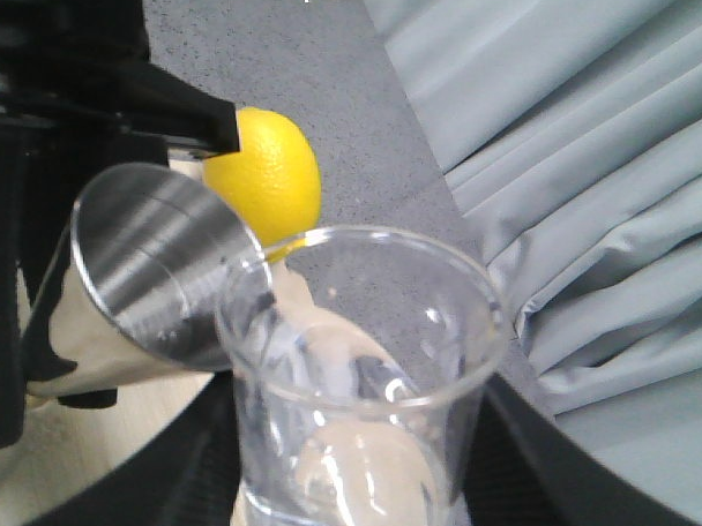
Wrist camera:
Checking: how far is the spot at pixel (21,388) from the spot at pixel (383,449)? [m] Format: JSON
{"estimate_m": 0.089}
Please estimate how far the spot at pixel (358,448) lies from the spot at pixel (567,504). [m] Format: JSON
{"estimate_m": 0.036}
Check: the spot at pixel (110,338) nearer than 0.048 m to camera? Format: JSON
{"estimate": false}
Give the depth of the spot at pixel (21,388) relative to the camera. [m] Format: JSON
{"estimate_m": 0.132}
